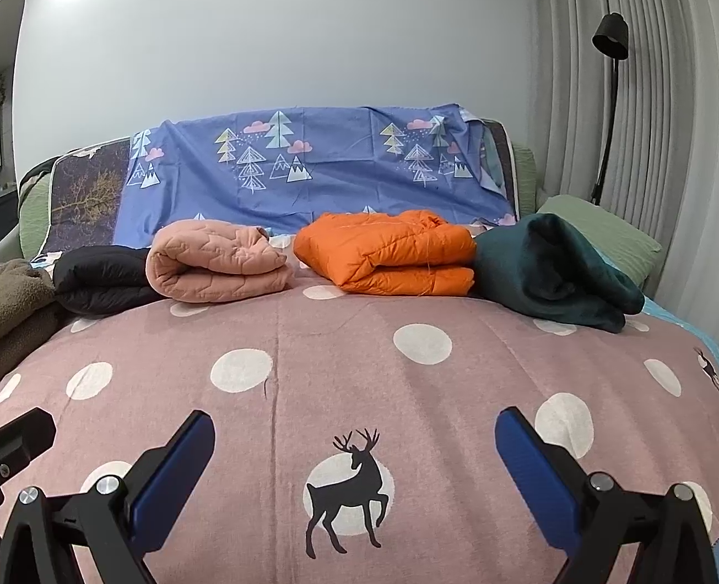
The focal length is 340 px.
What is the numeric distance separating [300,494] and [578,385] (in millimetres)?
286

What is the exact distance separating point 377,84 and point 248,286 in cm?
114.9

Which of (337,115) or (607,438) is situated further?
(337,115)

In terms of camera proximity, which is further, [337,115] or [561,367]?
[337,115]

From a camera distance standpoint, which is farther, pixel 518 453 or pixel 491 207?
pixel 491 207

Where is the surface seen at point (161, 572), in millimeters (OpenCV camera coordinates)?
(-137, 188, 140)

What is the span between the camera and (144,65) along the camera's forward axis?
99.5 cm

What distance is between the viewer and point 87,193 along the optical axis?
3.326 feet

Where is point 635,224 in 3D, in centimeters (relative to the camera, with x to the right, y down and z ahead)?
(93.2, -25.1, 84.9)

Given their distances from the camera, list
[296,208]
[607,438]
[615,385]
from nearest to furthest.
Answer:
[607,438] → [615,385] → [296,208]

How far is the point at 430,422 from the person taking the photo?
0.276 meters

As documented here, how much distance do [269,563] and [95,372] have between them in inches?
12.56

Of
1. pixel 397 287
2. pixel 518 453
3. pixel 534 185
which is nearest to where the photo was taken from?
pixel 518 453

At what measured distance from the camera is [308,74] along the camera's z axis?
1153 millimetres

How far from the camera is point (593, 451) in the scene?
222 mm

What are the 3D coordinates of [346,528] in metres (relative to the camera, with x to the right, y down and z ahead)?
(-0.009, 0.163, 0.193)

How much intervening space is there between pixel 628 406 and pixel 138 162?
150.8 centimetres

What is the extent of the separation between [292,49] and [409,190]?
0.775 metres

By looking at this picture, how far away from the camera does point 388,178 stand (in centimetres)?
115.3

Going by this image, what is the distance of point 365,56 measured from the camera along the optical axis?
1163mm

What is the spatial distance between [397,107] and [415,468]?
50.36 inches

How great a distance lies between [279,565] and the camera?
0.164m

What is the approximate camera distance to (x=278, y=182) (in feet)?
3.650
